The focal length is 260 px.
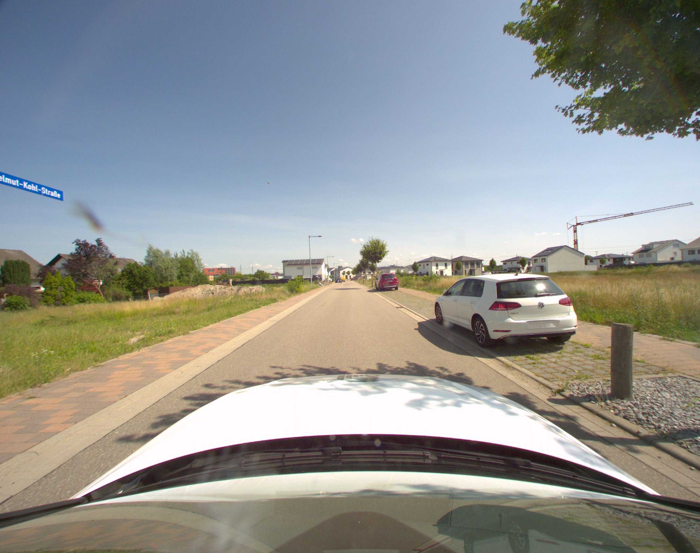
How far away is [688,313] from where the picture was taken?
556cm

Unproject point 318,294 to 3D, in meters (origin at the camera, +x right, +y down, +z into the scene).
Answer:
(-3.11, 1.67, 22.46)

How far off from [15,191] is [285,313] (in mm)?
8140

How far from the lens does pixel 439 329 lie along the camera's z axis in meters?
7.43

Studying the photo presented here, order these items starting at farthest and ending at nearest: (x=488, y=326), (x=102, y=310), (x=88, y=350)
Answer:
(x=102, y=310) → (x=88, y=350) → (x=488, y=326)

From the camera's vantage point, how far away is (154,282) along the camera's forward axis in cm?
4283

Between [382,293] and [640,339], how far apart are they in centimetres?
1701

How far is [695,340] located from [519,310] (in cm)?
326

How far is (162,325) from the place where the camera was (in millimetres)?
8438

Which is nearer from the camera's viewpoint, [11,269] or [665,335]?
[665,335]

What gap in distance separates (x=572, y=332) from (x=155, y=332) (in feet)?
30.1

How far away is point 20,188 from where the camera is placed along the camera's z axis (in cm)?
354

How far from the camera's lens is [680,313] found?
18.4 feet

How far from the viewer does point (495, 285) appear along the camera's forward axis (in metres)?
5.29

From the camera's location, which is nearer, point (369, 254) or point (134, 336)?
point (134, 336)

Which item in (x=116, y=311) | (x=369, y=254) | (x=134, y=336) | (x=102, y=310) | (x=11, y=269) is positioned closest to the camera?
(x=134, y=336)

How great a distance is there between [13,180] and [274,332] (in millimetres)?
5200

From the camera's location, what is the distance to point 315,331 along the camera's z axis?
7.24m

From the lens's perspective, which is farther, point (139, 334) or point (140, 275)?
point (140, 275)

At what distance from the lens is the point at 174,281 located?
5036 centimetres

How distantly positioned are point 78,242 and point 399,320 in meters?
45.9

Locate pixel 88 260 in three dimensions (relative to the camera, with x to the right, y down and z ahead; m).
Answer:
(-35.44, -1.86, 34.84)

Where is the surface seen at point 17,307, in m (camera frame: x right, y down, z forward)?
(-32.56, 3.07, 25.28)
